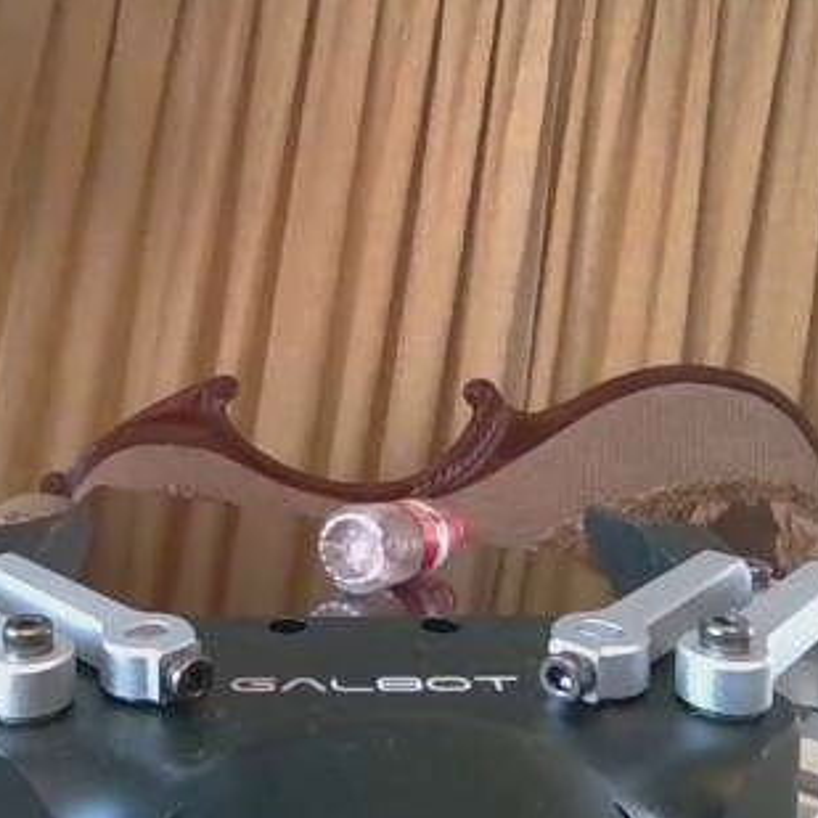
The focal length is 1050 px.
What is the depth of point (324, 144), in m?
2.809
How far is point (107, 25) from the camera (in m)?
2.802
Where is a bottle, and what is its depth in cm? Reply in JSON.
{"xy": [374, 549], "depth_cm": 74.5}
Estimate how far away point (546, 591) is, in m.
0.879
